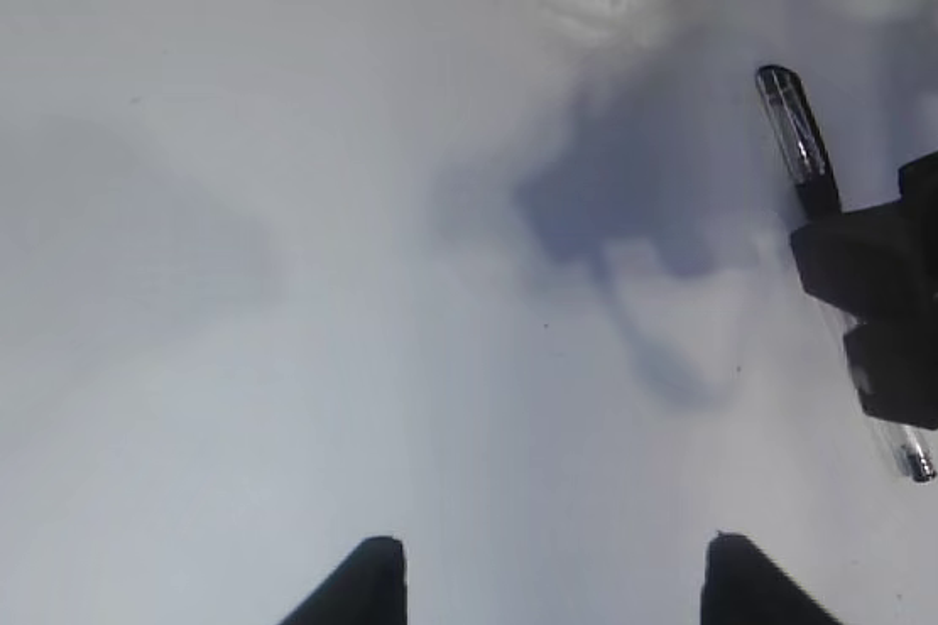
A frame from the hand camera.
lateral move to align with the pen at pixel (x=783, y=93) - right 7.4 cm
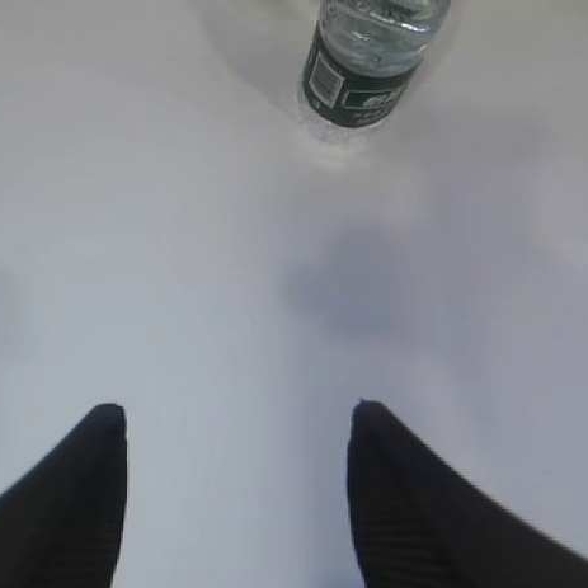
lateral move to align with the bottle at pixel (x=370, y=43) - right 6.5 cm
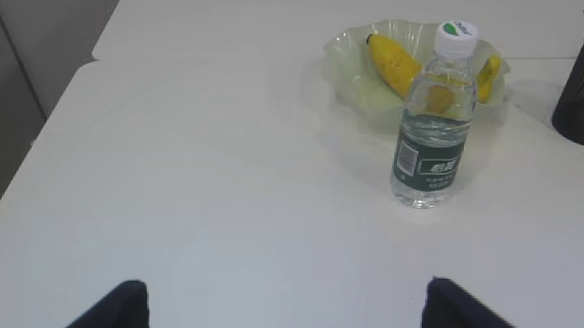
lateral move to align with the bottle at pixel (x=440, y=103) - right 13.4 cm
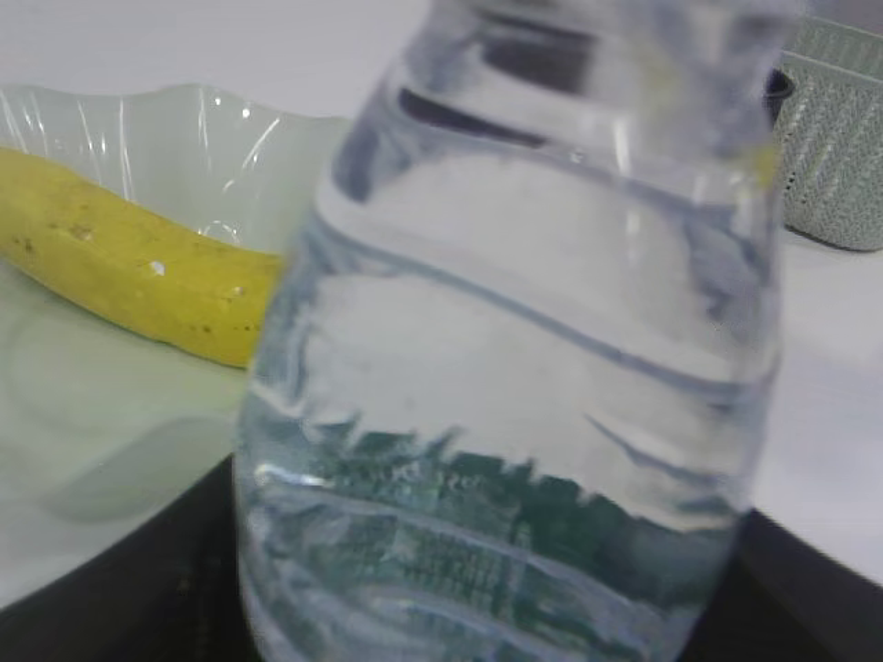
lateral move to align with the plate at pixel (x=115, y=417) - left 10.4 cm
